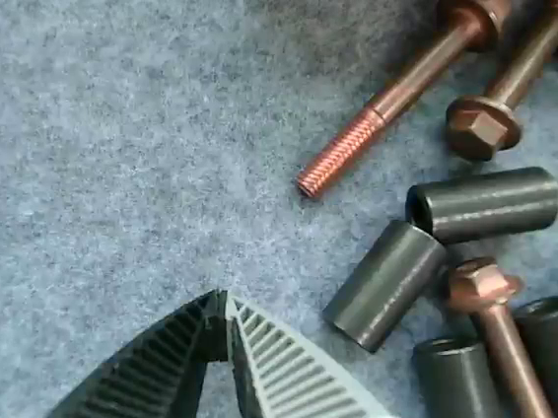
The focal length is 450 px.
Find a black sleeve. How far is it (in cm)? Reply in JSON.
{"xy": [386, 286], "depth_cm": 11.1}
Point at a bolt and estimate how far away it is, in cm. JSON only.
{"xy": [391, 97], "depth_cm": 11.5}
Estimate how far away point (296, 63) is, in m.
0.124
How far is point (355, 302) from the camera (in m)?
0.112
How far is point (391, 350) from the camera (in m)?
0.123
